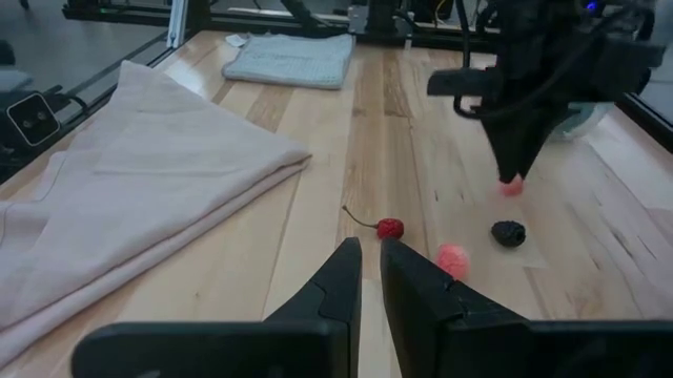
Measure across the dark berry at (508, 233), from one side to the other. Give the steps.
True size ~ 2.2 cm
Edges: (508, 221), (508, 247)
Size in the image = 247 - 221 = 26 px
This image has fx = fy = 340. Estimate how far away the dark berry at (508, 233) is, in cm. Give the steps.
Distance = focal length * true size / size in the image = 340 * 2.2 / 26 = 28.8 cm
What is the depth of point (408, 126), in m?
0.43
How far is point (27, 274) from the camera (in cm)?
22.3
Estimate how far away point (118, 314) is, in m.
0.22
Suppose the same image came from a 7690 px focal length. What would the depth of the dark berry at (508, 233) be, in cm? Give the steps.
Distance = focal length * true size / size in the image = 7690 * 2.2 / 26 = 650.7 cm
